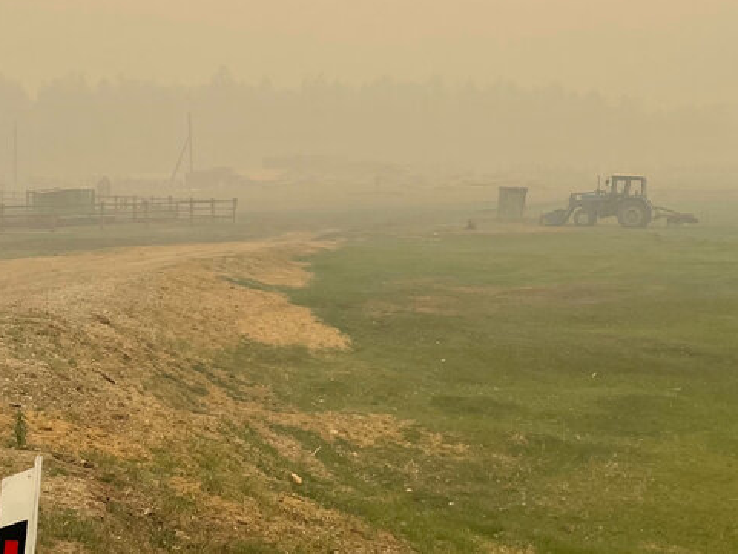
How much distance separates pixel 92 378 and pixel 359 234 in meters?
58.8

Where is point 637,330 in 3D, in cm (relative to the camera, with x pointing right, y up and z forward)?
(1054, -195, 3996)

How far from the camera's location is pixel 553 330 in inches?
1566

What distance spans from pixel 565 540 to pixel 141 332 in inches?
552

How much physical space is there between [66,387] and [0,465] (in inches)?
224

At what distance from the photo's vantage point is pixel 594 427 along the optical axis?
89.0 ft

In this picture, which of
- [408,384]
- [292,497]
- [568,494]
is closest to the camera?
[292,497]

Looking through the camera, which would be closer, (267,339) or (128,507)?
(128,507)

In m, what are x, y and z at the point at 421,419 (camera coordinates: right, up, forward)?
(1.30, -3.73, 26.90)

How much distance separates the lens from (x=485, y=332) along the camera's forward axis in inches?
1533

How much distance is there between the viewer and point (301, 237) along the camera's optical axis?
247 ft

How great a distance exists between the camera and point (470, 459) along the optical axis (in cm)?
2398

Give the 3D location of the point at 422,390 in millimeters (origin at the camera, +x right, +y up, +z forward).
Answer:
(1506, -3294, 29847)

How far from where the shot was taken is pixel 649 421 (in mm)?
27741

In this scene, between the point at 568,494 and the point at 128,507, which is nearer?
the point at 128,507

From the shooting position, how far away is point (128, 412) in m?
20.1

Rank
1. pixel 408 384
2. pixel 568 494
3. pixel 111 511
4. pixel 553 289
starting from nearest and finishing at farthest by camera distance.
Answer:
pixel 111 511 → pixel 568 494 → pixel 408 384 → pixel 553 289

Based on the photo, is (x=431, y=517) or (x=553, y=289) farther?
(x=553, y=289)

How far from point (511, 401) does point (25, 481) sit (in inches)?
874

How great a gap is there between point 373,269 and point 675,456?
105 ft

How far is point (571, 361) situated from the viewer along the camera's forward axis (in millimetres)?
34358

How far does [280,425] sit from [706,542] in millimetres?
9821

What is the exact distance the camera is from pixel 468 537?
1928 cm
